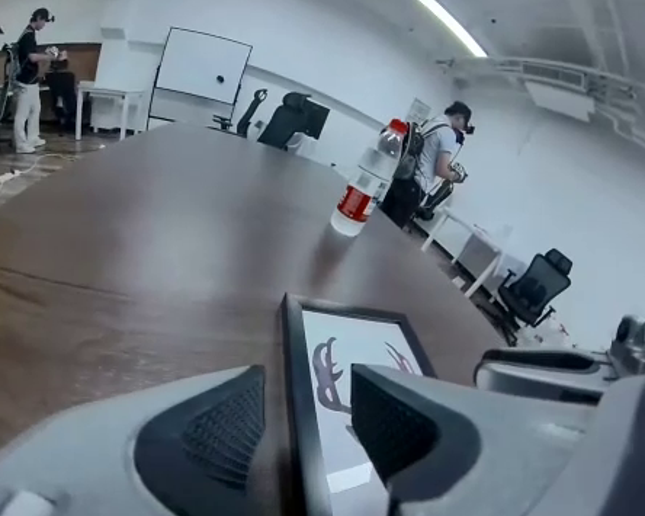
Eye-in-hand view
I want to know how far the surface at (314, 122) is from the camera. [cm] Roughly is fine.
289 cm.

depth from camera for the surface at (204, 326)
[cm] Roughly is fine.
15 cm.

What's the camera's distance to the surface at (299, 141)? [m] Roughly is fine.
2.42 m.

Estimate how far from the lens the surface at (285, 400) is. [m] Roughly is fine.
0.13 m.

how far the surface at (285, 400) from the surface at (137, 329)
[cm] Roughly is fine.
12 cm.

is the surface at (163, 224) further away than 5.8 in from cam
Yes.

